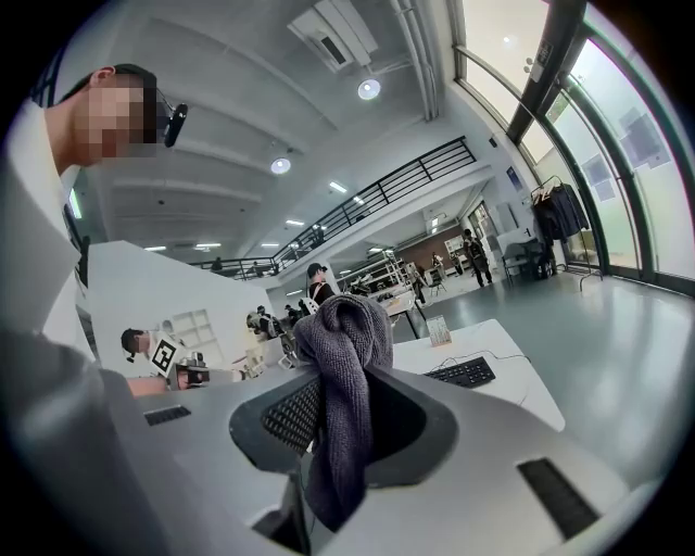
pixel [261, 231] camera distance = 5.35 metres
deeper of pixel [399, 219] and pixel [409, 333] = pixel [399, 219]
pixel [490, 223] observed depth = 3.25 metres
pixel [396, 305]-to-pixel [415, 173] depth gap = 1.44 metres
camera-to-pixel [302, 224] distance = 5.35 metres
